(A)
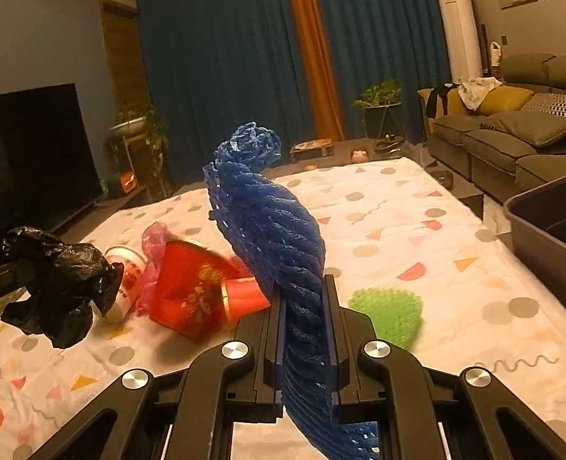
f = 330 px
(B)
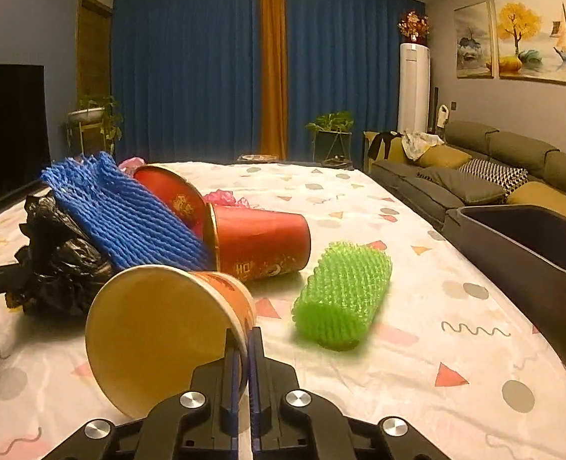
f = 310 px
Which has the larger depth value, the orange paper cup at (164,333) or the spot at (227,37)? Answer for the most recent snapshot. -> The spot at (227,37)
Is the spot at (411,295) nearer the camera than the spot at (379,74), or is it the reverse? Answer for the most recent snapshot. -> The spot at (411,295)
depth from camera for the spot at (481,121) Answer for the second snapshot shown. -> 2.33 m
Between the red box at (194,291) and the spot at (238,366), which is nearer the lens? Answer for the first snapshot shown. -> The spot at (238,366)
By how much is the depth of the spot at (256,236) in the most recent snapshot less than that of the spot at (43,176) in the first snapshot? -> 1.24 m
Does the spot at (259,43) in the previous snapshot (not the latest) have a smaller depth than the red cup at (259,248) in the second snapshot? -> Nope
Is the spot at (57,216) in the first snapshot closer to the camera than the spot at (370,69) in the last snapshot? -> Yep
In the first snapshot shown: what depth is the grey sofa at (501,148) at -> 1.42 m
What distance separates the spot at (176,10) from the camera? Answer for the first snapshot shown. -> 2.78 m
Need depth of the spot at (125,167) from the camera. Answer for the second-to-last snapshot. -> 2.34 m
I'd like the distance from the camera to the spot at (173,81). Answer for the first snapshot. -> 3.10 m
